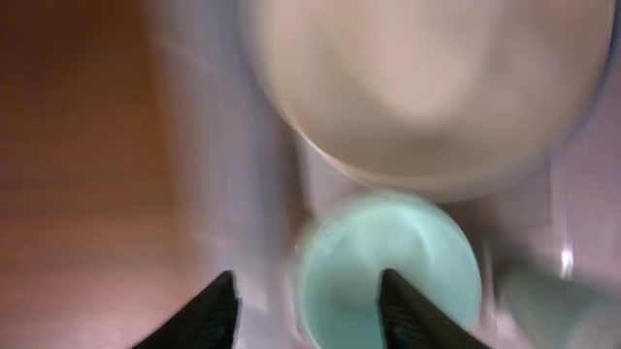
Say how far pixel (35, 226) is from pixel (144, 321).
(a) 15 inches (b) 9 inches (c) 3 inches (d) 5 inches
-> (d)
please estimate depth for pixel (438, 58)
(a) 10 inches (b) 5 inches
-> (a)
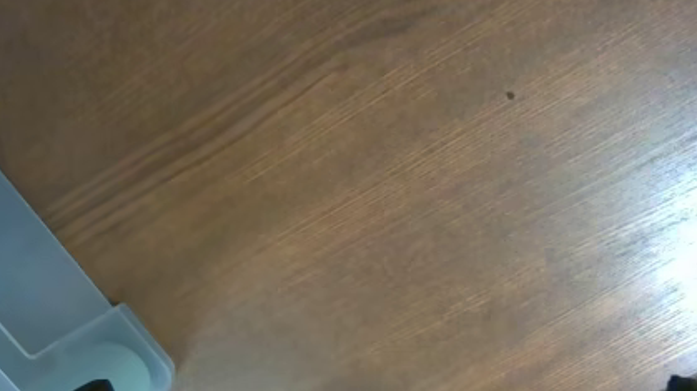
Say how far pixel (7, 27) is from pixel (348, 238).
(a) 10 inches (b) 6 inches
-> (a)
please estimate depth for pixel (132, 175)
(a) 15 inches (b) 7 inches
-> (a)
